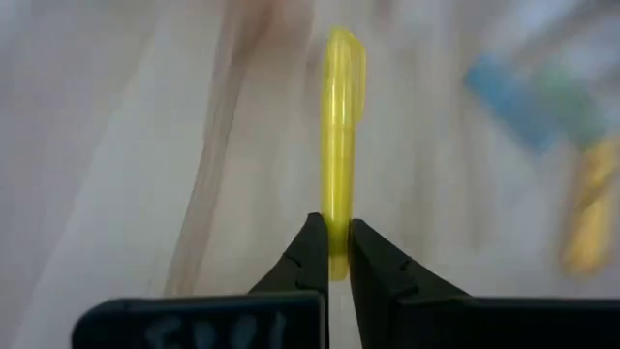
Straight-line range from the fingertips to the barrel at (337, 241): 0.5 inches.
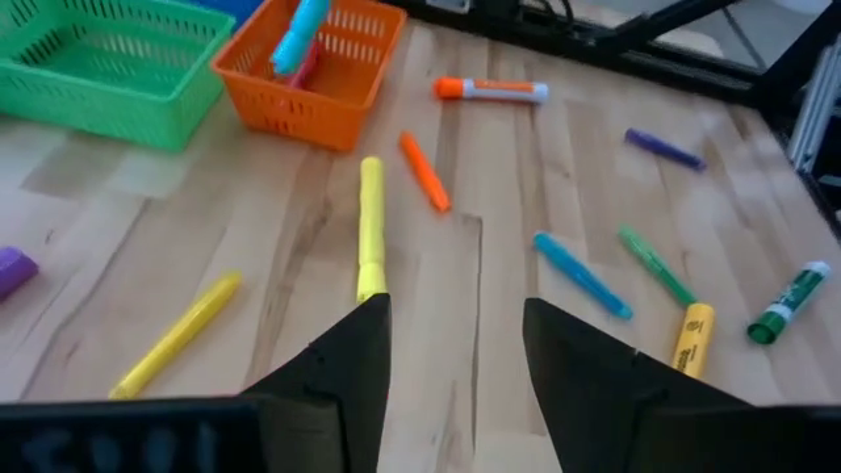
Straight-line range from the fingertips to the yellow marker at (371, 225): 7.4 inches.
